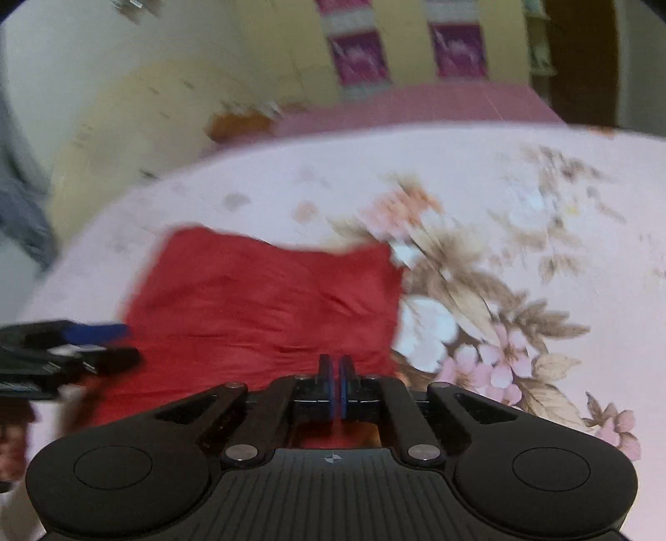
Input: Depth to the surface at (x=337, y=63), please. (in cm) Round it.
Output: I'd estimate 190 centimetres.
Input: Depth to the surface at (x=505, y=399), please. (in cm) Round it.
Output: I'd estimate 18 centimetres.
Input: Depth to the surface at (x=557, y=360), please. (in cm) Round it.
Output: I'd estimate 18 centimetres.
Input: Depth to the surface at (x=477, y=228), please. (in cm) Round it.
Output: I'd estimate 29 centimetres.
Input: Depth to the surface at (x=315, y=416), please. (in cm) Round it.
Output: I'd estimate 9 centimetres.
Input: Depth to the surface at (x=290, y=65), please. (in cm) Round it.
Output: I'd estimate 196 centimetres.
